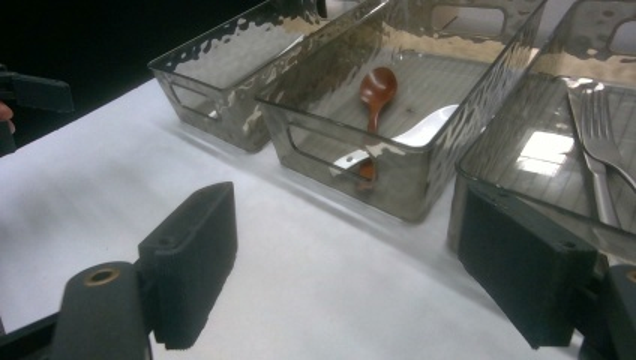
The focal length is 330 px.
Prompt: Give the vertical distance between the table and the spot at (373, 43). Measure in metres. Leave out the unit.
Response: 0.042

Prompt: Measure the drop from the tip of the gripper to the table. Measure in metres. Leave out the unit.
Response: 0.123

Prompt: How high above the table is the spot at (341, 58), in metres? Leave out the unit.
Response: 0.052

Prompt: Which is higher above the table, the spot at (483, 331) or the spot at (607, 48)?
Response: spot at (607, 48)

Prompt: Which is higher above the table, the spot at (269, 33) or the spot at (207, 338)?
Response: spot at (269, 33)

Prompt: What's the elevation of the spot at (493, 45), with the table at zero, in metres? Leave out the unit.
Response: 0.021

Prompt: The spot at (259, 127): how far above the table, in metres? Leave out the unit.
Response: 0.023

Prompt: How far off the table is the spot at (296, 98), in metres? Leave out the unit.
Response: 0.048

